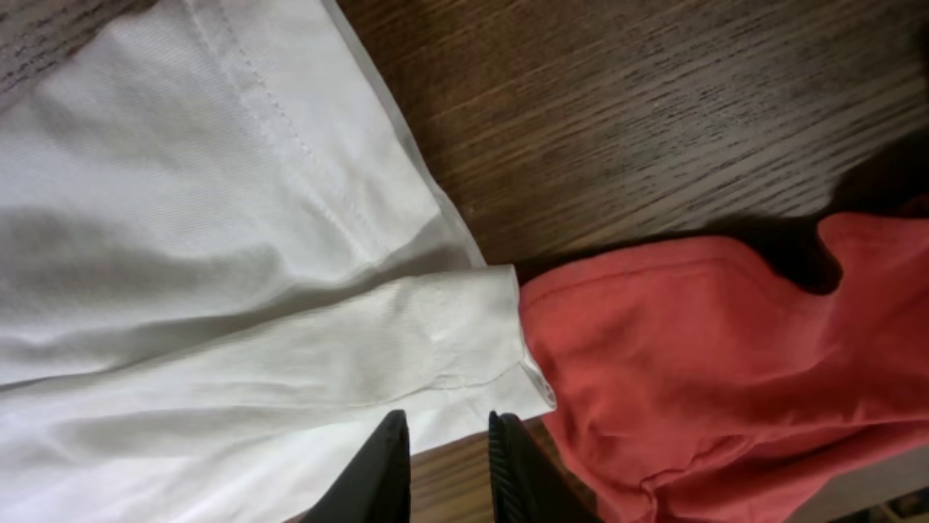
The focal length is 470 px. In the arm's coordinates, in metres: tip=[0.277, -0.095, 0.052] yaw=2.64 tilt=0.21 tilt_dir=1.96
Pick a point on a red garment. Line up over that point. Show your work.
Red garment: at (741, 384)
Spot straight below the gripper: (437, 318)
Offset right in the picture ≈ 0.125 m
Offset up in the picture ≈ -0.063 m
Picture right, in the arm's axes = (cos(yaw), sin(yaw)) = (cos(2.64), sin(2.64)) = (-0.877, 0.481)
Picture up, in the arm's axes = (-sin(yaw), cos(yaw)) = (-0.481, -0.877)
Move = offset right × picture right + offset up × picture up = 0.125 × (-0.877, 0.481) + (-0.063) × (-0.481, -0.877) = (-0.079, 0.115) m
Goal = tip + move = (0.277, -0.095) + (-0.079, 0.115) = (0.198, 0.020) m
Length of the move = √((-0.079)² + 0.115²) = 0.140 m
Lined up before moving (within 0.02 m)? 0.140 ≥ 0.02, so no
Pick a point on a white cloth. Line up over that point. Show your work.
White cloth: at (230, 224)
Spot straight below the gripper: (437, 318)
Offset right in the picture ≈ -0.049 m
Offset up in the picture ≈ 0.027 m
Picture right, in the arm's axes = (cos(yaw), sin(yaw)) = (cos(2.64), sin(2.64)) = (-0.877, 0.481)
Picture up, in the arm's axes = (-sin(yaw), cos(yaw)) = (-0.481, -0.877)
Move = offset right × picture right + offset up × picture up = -0.049 × (-0.877, 0.481) + 0.027 × (-0.481, -0.877) = (0.030, -0.047) m
Goal = tip + move = (0.277, -0.095) + (0.030, -0.047) = (0.307, -0.142) m
Length of the move = √(0.030² + (-0.047)²) = 0.056 m
Lined up before moving (within 0.02 m)? 0.056 ≥ 0.02, so no
